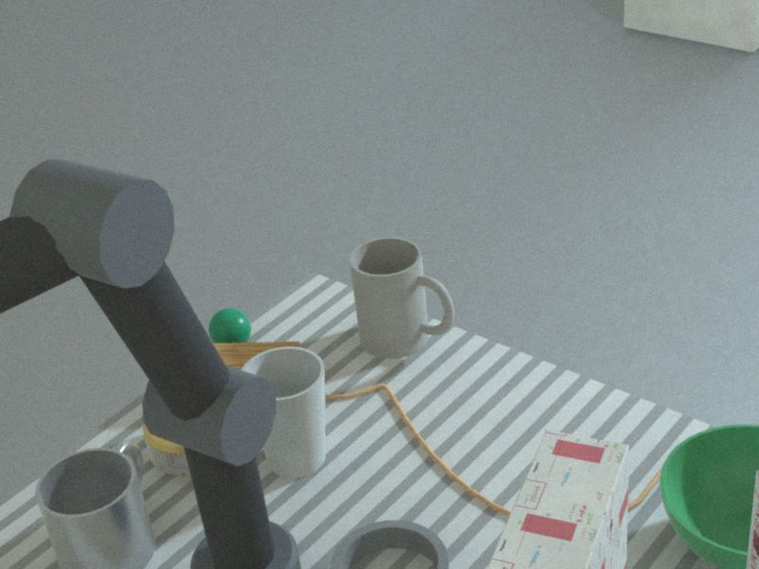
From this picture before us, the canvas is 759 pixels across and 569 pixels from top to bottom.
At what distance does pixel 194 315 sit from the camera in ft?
2.598

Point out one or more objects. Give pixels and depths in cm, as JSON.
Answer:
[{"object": "cup", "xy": [295, 413], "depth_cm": 101.5}, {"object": "ball", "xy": [230, 326], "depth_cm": 120.3}]

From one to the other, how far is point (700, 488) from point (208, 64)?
2.897 metres

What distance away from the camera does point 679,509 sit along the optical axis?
959mm

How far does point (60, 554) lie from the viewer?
969 mm

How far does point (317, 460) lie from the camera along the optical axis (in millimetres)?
1064

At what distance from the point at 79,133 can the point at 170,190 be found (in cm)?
47.9

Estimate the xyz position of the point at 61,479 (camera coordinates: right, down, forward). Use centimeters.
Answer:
(-26.1, 16.0, 99.6)

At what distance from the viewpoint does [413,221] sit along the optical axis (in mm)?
2784

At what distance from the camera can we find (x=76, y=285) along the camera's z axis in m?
2.695

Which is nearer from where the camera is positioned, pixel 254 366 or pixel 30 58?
pixel 254 366

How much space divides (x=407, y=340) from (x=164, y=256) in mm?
488

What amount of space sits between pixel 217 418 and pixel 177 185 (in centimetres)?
227.5

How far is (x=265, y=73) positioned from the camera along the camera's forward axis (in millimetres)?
3555

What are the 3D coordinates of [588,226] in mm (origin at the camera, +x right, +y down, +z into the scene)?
(463, -129, 2695)

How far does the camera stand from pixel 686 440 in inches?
38.24

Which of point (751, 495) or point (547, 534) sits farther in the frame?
point (751, 495)
